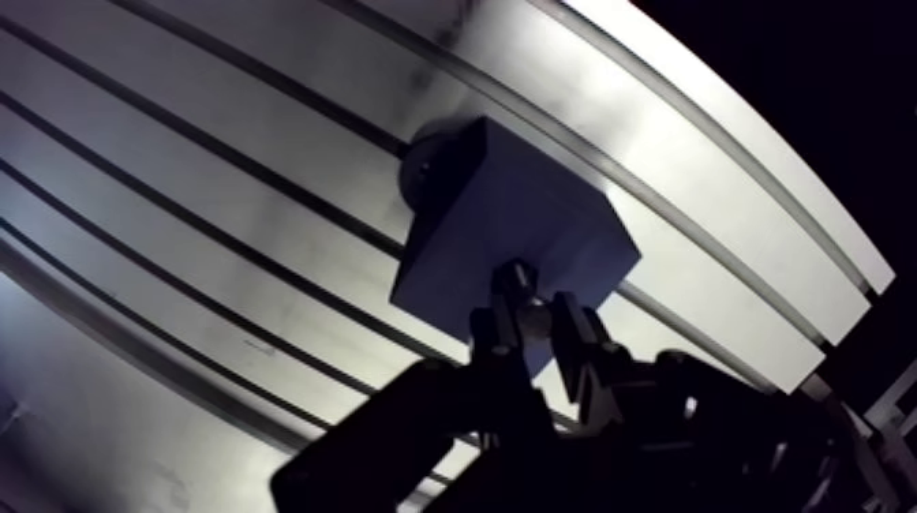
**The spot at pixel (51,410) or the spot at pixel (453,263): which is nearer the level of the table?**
the spot at pixel (51,410)

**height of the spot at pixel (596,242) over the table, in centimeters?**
6.8 cm

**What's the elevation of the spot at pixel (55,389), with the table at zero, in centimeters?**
1.6 cm

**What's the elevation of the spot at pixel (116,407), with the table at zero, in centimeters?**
1.5 cm

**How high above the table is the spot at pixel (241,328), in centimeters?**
0.0 cm

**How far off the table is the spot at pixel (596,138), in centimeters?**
0.0 cm

